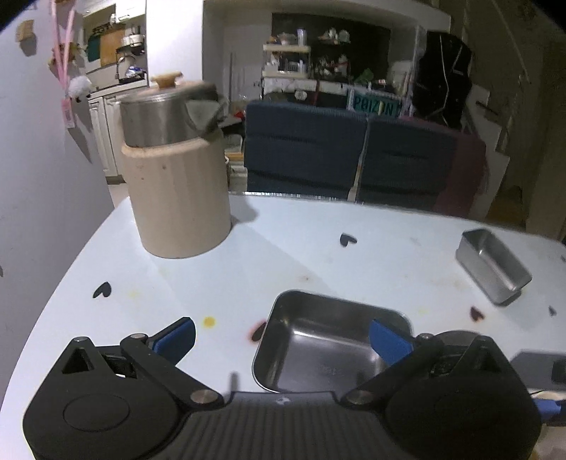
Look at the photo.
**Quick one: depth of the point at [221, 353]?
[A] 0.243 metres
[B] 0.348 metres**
[A] 0.243 metres

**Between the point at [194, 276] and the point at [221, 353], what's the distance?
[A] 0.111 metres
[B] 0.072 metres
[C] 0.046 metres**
[A] 0.111 metres

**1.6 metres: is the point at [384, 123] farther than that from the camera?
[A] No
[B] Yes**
[A] No

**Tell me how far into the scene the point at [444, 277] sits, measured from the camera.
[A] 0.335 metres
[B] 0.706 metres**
[A] 0.335 metres

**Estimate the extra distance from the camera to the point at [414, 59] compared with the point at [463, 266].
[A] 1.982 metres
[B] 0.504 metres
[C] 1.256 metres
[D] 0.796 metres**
[D] 0.796 metres

